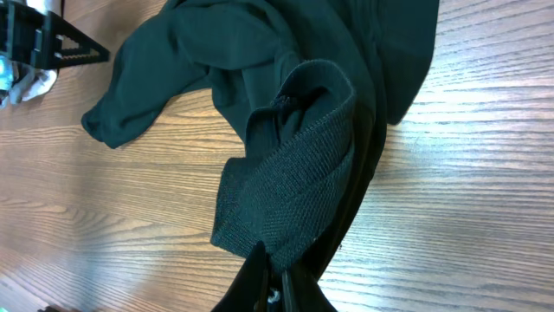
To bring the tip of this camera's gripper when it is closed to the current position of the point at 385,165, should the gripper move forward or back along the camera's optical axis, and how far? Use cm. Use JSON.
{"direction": "forward", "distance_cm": 17.6}

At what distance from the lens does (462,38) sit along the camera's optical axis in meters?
0.243

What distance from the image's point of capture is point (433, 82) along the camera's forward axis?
253 millimetres

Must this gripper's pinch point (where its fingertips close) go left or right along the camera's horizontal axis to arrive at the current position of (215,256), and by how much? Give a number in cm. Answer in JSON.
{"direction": "left", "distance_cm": 7.6}

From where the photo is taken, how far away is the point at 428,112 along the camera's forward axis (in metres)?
0.254

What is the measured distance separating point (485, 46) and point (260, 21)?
21.8 cm

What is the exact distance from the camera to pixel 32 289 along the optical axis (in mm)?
605

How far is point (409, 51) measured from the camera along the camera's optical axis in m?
0.259

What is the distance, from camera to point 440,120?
0.249 m

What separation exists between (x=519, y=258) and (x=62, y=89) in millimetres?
748

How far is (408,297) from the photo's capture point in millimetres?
258

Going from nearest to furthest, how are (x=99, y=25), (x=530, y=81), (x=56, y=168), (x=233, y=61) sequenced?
(x=530, y=81)
(x=233, y=61)
(x=99, y=25)
(x=56, y=168)

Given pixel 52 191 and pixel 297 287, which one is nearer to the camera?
pixel 297 287

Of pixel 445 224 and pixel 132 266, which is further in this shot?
pixel 132 266

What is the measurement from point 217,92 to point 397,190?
0.238 metres

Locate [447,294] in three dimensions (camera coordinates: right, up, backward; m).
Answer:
(0.151, -0.122, -0.243)

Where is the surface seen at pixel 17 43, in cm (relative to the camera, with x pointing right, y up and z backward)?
(-29.6, 12.8, -32.1)

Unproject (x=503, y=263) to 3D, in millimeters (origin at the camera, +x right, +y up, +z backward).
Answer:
(186, -88, -225)

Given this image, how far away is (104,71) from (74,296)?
1.393ft

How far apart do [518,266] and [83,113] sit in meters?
0.657

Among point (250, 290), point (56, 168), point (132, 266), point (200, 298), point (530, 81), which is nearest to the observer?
point (250, 290)

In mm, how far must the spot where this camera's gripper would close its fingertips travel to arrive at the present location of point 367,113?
200

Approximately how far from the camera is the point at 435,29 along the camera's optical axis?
0.251m

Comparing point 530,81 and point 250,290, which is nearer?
point 250,290

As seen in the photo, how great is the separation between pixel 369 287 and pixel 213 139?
0.251 meters

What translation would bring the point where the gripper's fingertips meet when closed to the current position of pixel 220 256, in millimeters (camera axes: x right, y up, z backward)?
(-70, -97, -268)

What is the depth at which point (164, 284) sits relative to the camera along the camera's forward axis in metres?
0.411
